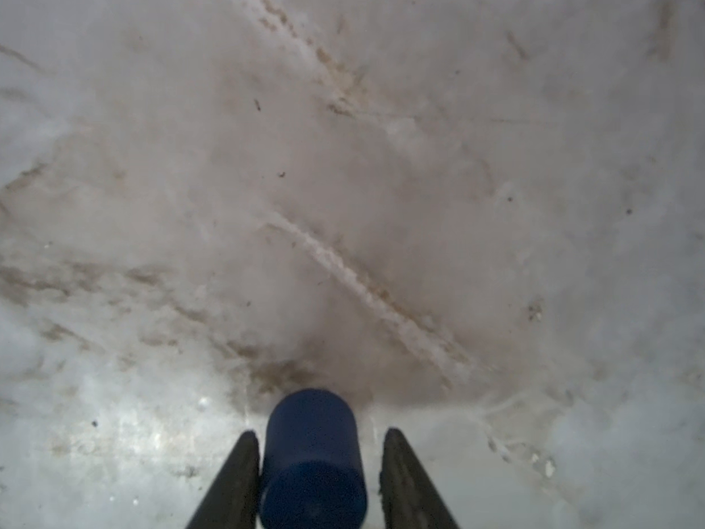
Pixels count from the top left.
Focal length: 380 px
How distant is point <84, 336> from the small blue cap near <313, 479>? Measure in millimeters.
68
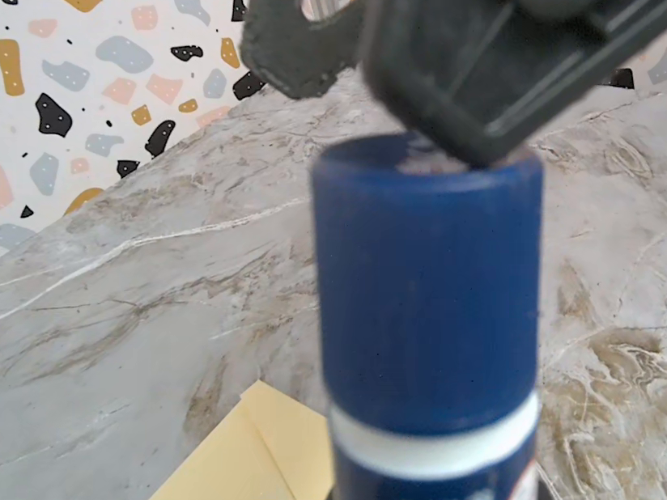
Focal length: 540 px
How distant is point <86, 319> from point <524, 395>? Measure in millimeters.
484
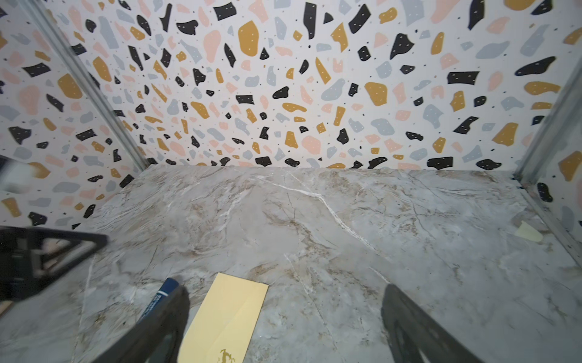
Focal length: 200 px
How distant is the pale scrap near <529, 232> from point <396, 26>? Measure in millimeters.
425
